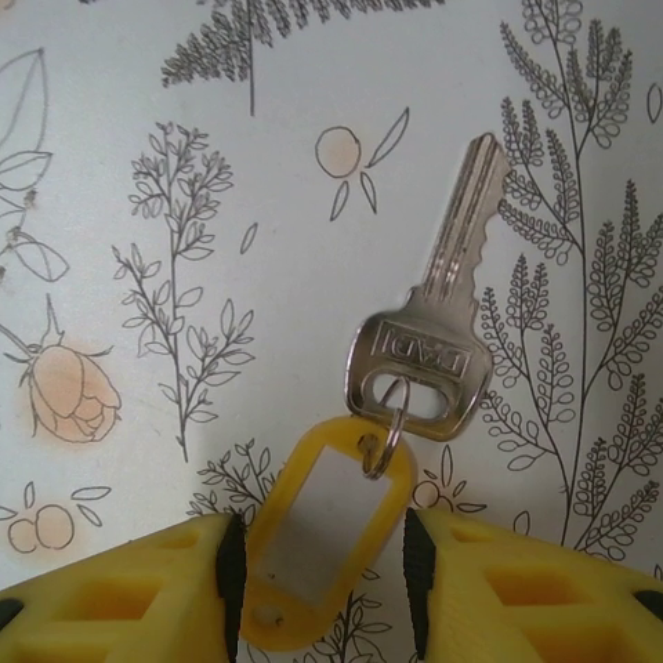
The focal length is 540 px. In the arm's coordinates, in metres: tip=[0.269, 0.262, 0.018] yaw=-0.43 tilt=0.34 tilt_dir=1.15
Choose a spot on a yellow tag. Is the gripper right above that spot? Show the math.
Yellow tag: at (316, 533)
Where the gripper would land: (325, 519)
Offset right in the image ≈ -0.001 m
Offset up in the image ≈ -0.003 m
Image right, in the arm's axes = (cos(yaw), sin(yaw)) = (cos(-0.43), sin(-0.43)) = (0.909, -0.417)
Image up, in the arm's axes = (-sin(yaw), cos(yaw)) = (0.417, 0.909)
Move = offset right · image right + offset up · image up = -0.001 · (0.909, -0.417) + (-0.003) · (0.417, 0.909) = (-0.002, -0.002) m
Goal = tip + move = (0.269, 0.262) + (-0.002, -0.002) = (0.267, 0.260) m
Distance to move = √((-0.002)² + (-0.002)²) = 0.003 m
Lined up (within 0.02 m)? 0.003 < 0.02, so yes
